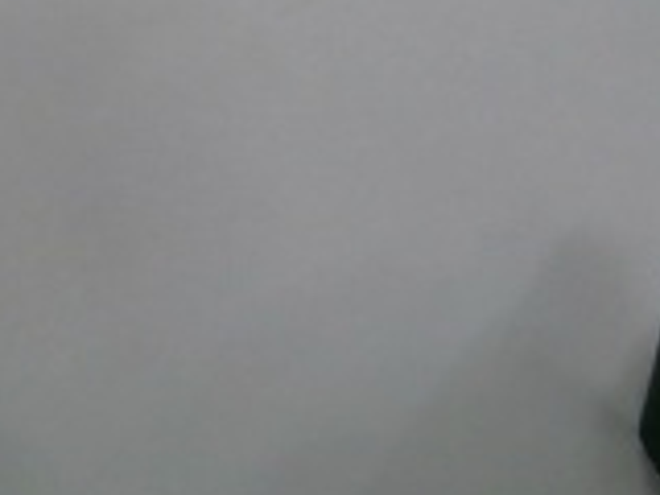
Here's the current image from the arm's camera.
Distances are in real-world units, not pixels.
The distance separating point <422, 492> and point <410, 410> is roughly 9 millimetres.
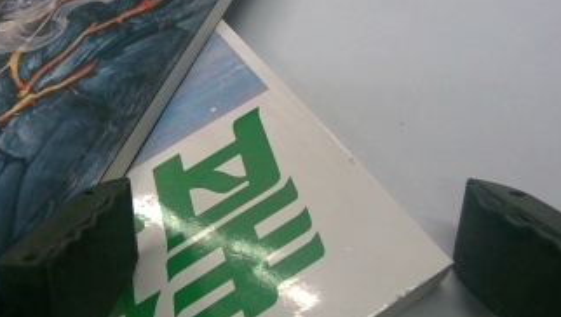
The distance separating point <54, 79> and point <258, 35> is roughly 83 millimetres.
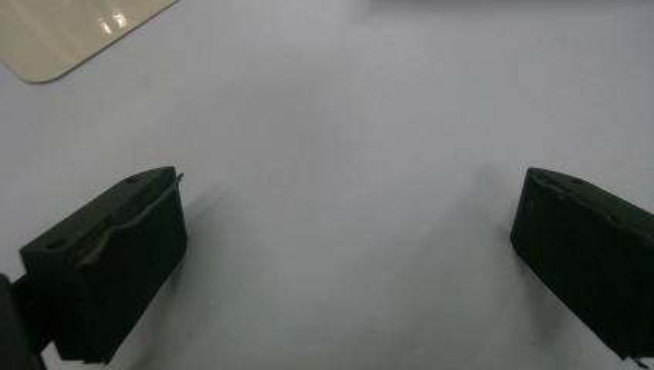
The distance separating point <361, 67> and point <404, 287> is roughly 76 millimetres.
